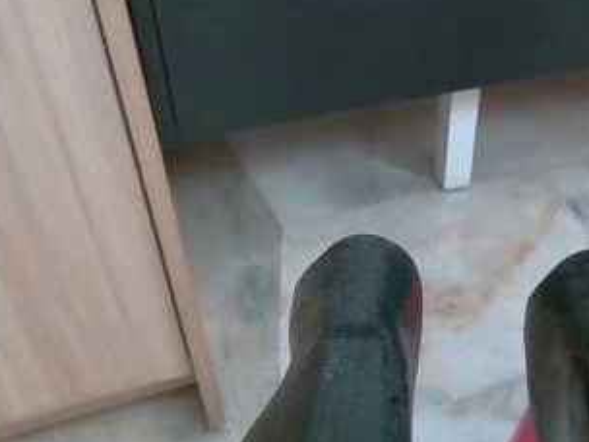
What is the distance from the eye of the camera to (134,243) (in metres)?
0.601

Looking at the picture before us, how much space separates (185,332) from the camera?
2.222 ft

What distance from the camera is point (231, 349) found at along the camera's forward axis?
851mm

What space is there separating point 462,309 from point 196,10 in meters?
0.429

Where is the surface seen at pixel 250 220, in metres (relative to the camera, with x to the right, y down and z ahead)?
(-0.051, 0.000, 0.996)

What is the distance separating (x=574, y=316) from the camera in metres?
0.081

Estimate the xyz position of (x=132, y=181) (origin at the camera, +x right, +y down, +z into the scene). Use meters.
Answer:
(-0.108, -0.026, 0.564)

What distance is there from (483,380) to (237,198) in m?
0.399

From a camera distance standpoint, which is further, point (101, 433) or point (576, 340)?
point (101, 433)

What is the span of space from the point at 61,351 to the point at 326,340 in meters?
0.611

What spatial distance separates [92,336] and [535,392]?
59.4 cm

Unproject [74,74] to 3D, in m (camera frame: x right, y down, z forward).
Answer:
(-0.129, -0.087, 0.503)

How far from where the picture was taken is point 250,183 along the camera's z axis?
1.045 meters

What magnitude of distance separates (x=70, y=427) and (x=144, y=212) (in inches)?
12.45

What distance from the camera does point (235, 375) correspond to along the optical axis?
828 millimetres

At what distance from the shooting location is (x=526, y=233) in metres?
0.956

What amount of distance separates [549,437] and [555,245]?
904 mm

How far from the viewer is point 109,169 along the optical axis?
0.552 meters

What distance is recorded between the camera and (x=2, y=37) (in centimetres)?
47.8
